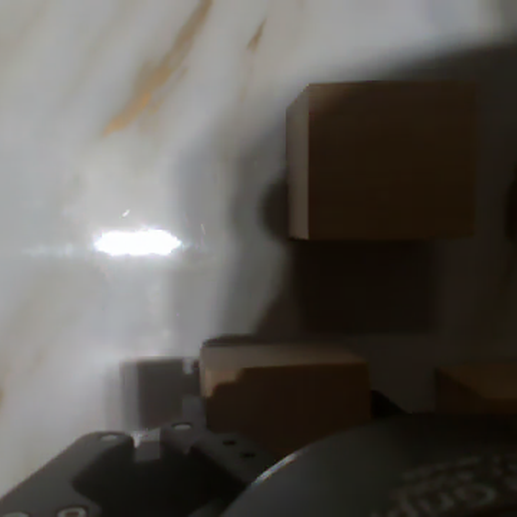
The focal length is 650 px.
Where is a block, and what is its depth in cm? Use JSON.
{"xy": [381, 134], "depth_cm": 19.8}
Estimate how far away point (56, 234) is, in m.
0.251
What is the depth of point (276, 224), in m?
0.248
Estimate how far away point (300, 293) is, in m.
0.250
